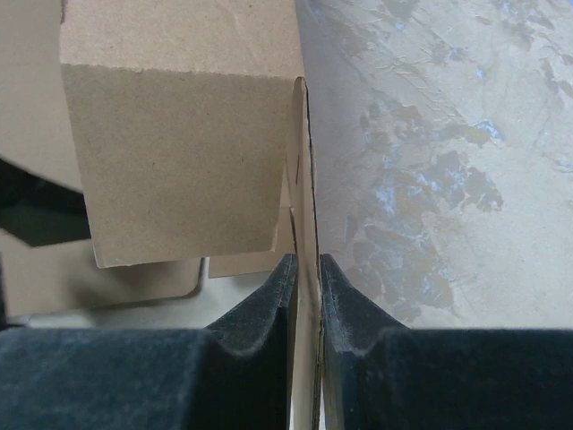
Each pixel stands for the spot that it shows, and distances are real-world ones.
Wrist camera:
Distance between pixel (98, 123) and pixel (552, 237) please
approx 307mm

Pixel (318, 219) or pixel (98, 123): which one is nearer the camera?
Should be pixel (98, 123).

Is pixel (320, 66) more than 100mm from where the picture was taken?
yes

Need depth of pixel (116, 227) from the camera.
Looks like 121mm.

How far does the camera sit from pixel (392, 222)?
Somewhere near 282mm.

